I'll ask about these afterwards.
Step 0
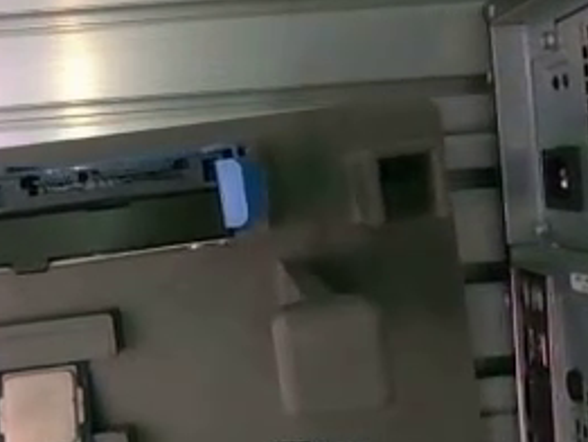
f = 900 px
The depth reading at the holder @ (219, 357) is 372 mm.
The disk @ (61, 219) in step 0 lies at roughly 219 mm from the camera.
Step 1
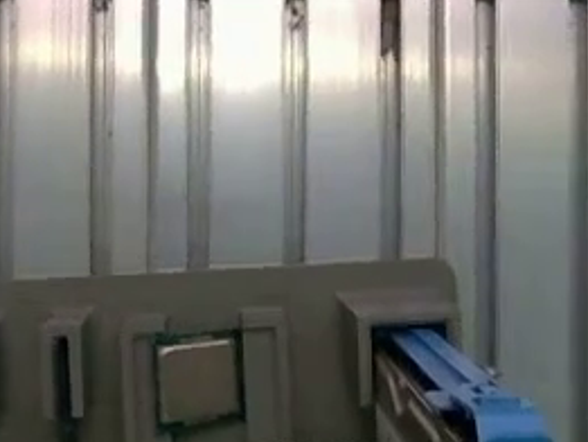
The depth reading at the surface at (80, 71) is 362 mm.
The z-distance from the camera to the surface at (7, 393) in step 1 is 358 mm.
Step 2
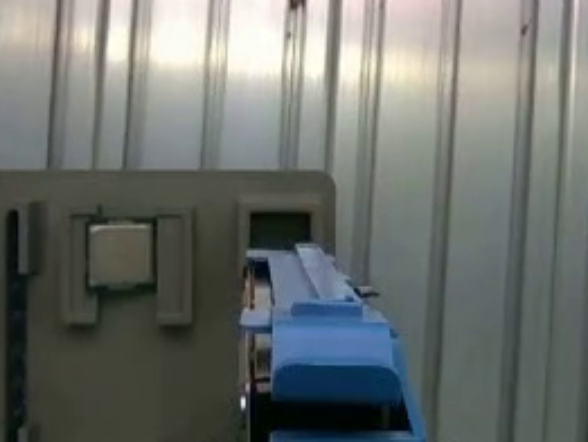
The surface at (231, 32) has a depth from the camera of 455 mm.
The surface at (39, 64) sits 454 mm from the camera.
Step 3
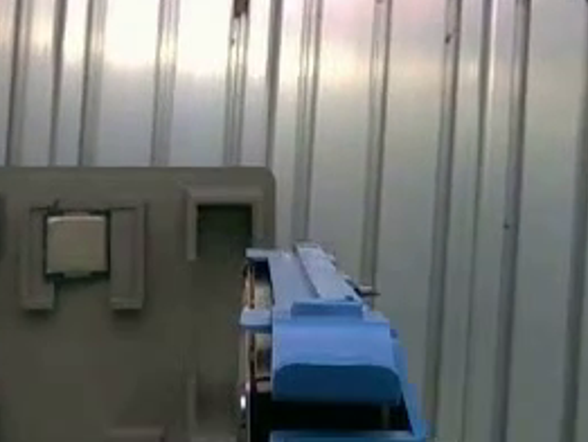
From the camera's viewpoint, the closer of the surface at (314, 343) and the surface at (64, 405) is the surface at (314, 343).
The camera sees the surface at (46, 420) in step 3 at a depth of 489 mm.
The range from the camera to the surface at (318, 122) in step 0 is 372 mm.
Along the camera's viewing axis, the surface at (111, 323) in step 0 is 358 mm out.
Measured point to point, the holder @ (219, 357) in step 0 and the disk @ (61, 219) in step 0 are 165 mm apart.
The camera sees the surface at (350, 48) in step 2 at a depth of 458 mm.
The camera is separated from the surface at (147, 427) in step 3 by 494 mm.
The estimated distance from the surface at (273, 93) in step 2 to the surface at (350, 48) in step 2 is 46 mm.
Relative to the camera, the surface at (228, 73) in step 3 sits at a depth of 495 mm.
